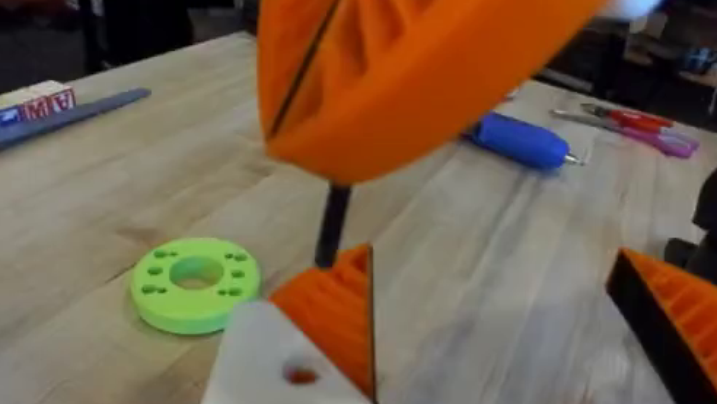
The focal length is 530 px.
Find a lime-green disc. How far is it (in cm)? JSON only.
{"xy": [196, 274], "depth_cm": 40.4}
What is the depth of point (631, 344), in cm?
41.5
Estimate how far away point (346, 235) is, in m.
0.48
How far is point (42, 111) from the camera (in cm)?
55.5
